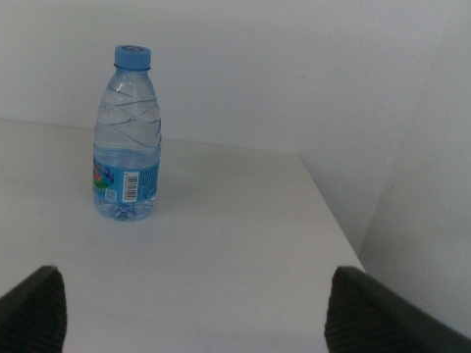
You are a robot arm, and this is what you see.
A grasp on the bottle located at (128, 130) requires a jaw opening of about 64 millimeters.
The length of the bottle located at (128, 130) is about 170 millimeters.
